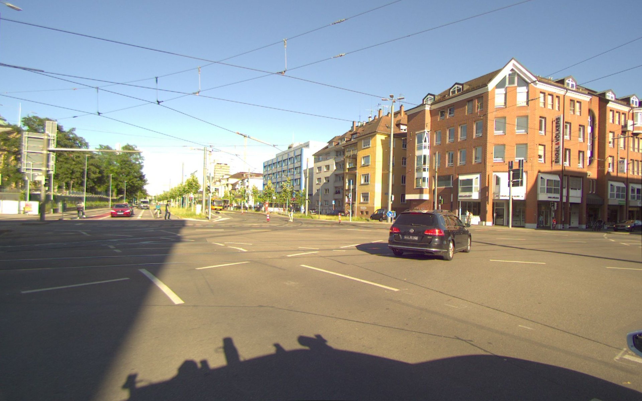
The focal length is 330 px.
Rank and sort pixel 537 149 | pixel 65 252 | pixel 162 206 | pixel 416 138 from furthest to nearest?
1. pixel 416 138
2. pixel 537 149
3. pixel 162 206
4. pixel 65 252

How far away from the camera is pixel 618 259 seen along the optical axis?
10596mm

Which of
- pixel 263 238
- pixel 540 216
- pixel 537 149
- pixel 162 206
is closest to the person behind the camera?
pixel 263 238

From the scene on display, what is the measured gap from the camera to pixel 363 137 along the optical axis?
62.0 m

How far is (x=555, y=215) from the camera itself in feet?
136

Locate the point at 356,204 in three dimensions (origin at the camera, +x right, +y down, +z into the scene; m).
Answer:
(6.45, 0.22, 63.26)

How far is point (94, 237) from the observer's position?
12.0 m

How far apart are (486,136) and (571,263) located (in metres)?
35.8

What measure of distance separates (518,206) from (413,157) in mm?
15851

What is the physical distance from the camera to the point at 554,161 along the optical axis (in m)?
40.1

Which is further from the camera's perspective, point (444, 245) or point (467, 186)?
point (467, 186)

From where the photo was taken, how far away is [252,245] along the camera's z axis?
1146cm

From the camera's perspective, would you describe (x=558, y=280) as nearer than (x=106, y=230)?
Yes

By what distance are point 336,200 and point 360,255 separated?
67.9m

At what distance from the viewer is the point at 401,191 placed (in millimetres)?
61902

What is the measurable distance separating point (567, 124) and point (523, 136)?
25.9 feet

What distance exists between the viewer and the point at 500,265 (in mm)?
8798

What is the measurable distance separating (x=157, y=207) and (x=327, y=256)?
29.6 metres

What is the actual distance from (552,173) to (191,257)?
4640cm

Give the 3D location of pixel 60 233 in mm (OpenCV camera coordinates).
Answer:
(-10015, 1116, 12547)

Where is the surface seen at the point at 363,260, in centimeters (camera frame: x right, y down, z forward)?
(108, 148, 884)

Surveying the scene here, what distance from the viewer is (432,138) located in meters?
49.1

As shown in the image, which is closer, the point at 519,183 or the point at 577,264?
the point at 577,264
